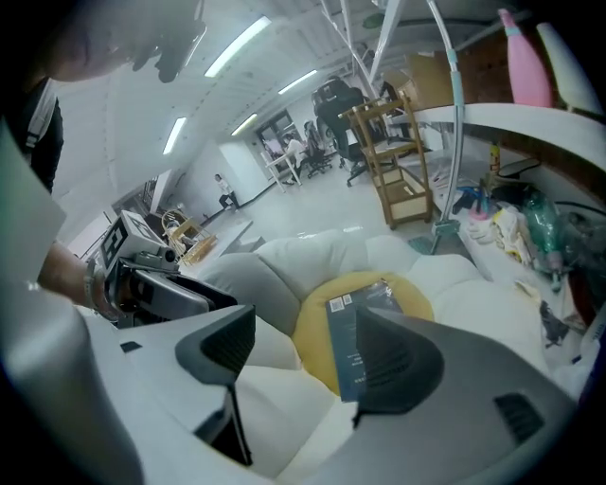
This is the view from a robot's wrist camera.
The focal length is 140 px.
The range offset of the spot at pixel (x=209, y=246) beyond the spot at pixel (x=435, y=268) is 46 cm.
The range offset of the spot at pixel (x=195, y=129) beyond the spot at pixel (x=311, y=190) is 38 cm.
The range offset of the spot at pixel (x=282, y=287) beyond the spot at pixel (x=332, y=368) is 21 cm.
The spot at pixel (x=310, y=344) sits 33 cm from the camera.
